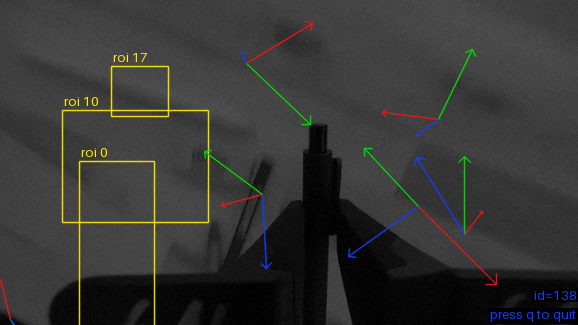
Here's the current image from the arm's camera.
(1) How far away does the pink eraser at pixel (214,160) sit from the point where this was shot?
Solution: 19.1cm
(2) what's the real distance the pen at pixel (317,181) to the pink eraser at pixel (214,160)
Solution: 11.0cm
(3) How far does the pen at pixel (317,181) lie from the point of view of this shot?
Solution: 9.8cm
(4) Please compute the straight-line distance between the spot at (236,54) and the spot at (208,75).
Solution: 2.3cm
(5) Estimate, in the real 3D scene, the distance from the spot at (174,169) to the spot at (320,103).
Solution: 10.6cm
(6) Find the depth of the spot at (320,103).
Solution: 19.1cm
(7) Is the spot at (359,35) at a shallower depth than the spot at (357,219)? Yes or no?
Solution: no
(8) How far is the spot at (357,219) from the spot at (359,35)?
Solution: 14.6cm
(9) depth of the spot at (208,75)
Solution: 19.5cm
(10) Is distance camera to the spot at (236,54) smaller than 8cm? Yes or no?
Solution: no
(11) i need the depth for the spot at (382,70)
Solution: 18.9cm
